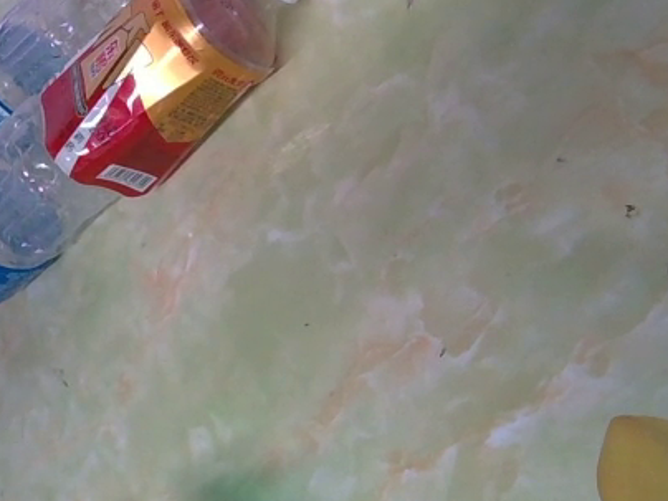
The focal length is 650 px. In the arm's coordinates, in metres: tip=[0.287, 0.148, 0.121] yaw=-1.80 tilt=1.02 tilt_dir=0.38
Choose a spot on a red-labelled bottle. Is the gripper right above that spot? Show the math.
Red-labelled bottle: pixel (161, 81)
Where the gripper would land: (560, 440)
Error right in the picture ≈ -0.104 m
Error up in the picture ≈ 0.128 m
Picture right, in the arm's axes = (cos(yaw), sin(yaw)) = (cos(-1.80), sin(-1.80)) = (-0.227, -0.974)
Picture up, in the arm's axes = (-sin(yaw), cos(yaw)) = (0.974, -0.227)
Move = error right * picture right + error up * picture up = -0.104 * (-0.227, -0.974) + 0.128 * (0.974, -0.227) = (0.148, 0.072) m
Target = tip + move = (0.287, 0.148) + (0.148, 0.072) = (0.435, 0.220) m
Length of the move = sqrt(0.148^2 + 0.072^2) = 0.165 m
Lined up (within 0.02 m)? 0.165 >= 0.02, so no
